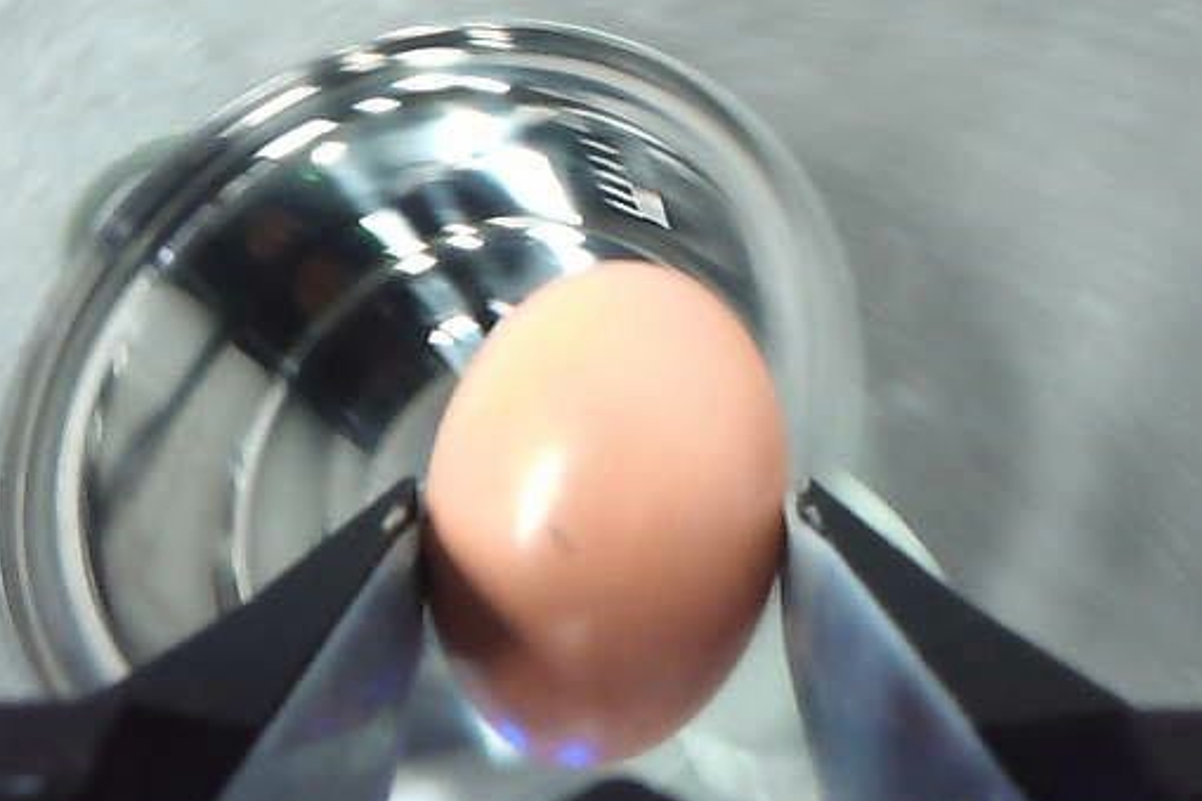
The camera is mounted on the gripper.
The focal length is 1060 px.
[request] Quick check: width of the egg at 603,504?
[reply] 4.0 centimeters.
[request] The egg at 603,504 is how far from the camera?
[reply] 10.6 centimeters.
